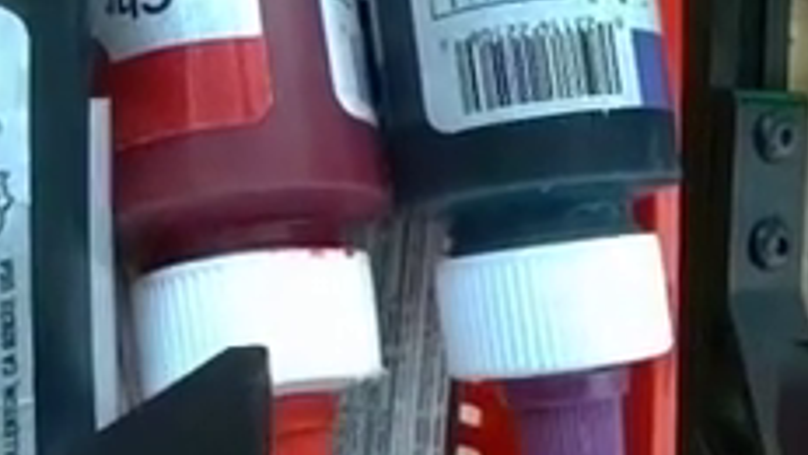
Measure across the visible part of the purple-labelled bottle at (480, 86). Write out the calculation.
Physical size ~ 3.3 cm
Endpoints: (379, 99), (663, 64)
Apparent size = sqrt((663 - 379)**2 + (99 - 64)**2) = 286 px
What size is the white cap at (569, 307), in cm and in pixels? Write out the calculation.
Physical size ~ 2.7 cm
Endpoints: (441, 323), (666, 295)
Apparent size = sqrt((666 - 441)**2 + (323 - 295)**2) = 227 px
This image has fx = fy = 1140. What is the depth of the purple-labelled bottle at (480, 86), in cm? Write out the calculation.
Depth = focal length * physical size / apparent size = 1140 * 3.3 / 286 = 13.2 cm
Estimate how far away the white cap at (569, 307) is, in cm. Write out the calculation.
Depth = focal length * physical size / apparent size = 1140 * 2.7 / 227 = 13.6 cm
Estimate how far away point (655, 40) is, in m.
0.132
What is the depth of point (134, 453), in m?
0.081
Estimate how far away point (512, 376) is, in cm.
13.2
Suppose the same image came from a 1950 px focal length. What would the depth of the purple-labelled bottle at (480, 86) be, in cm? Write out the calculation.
Depth = focal length * physical size / apparent size = 1950 * 3.3 / 286 = 22.5 cm
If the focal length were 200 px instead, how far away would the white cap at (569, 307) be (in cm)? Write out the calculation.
Depth = focal length * physical size / apparent size = 200 * 2.7 / 227 = 2.4 cm
